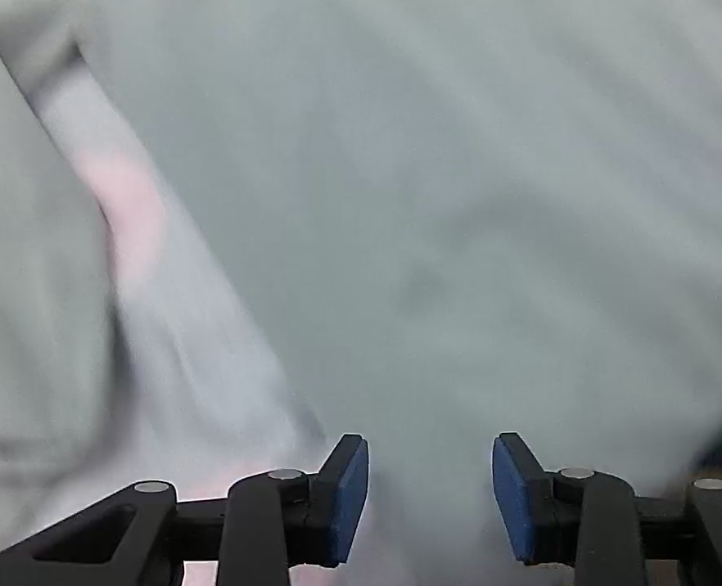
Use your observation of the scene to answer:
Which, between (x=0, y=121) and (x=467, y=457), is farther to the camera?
(x=0, y=121)

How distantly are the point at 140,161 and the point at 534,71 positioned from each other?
0.605 ft

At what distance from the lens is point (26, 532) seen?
0.202 meters

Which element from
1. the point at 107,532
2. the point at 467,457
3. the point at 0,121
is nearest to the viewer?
the point at 107,532

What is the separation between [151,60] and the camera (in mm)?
263

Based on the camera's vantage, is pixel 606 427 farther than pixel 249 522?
Yes

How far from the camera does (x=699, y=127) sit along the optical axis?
0.272 metres

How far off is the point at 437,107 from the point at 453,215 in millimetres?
52

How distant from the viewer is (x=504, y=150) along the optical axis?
254mm

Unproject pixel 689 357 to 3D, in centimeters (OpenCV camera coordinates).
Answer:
(14.2, 2.8, 23.7)

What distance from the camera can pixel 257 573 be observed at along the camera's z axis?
74 millimetres

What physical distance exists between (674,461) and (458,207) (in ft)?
0.470

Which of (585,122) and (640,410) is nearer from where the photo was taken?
(640,410)

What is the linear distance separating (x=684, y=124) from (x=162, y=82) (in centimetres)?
25.5

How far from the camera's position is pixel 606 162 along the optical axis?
0.259 meters

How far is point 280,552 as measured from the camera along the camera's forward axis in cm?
7.9

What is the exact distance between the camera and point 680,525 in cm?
8.3

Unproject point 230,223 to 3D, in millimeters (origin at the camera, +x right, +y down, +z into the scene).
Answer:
(-52, -28, 239)

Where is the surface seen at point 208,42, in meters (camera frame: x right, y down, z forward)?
(-0.074, -0.118, 0.267)

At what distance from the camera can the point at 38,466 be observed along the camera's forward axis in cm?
21.1

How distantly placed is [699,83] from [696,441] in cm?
19.1

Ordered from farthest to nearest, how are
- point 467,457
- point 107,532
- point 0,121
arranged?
point 0,121, point 467,457, point 107,532

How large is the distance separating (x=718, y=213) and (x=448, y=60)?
0.150 m
